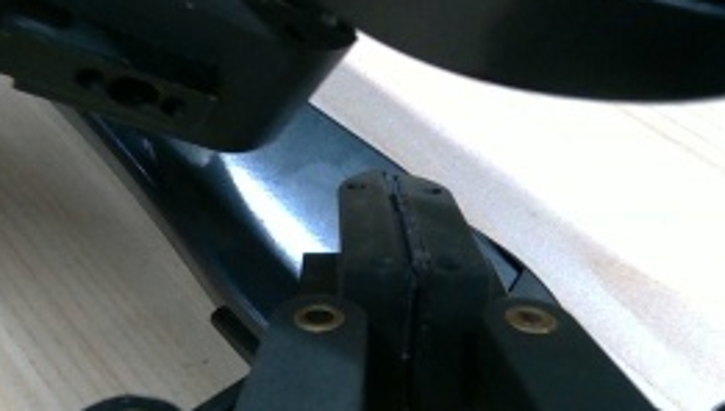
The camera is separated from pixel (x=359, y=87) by 0.162 meters.
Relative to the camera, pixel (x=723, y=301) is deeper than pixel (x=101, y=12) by 0.072 meters.
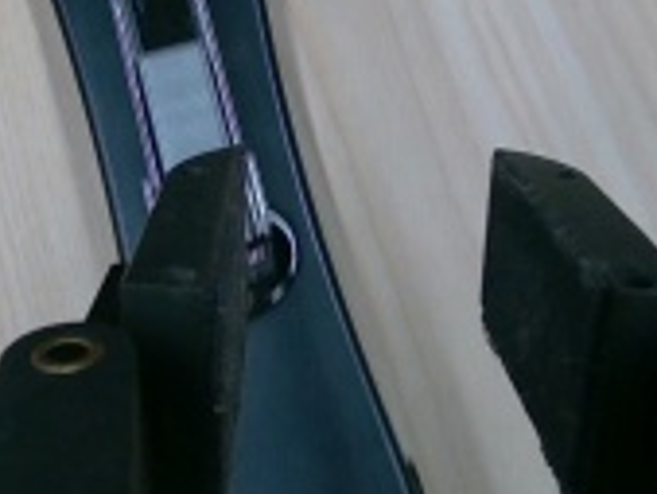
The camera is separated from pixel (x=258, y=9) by 0.177 meters.
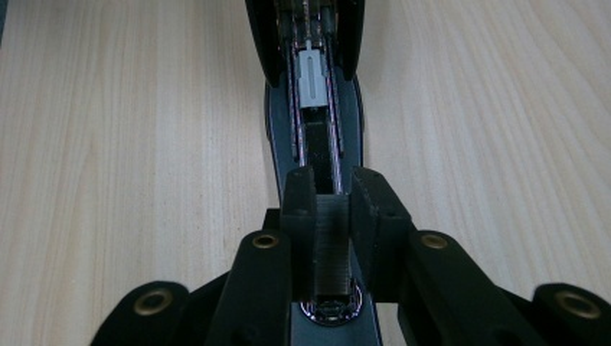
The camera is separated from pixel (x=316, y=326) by 0.139 meters.
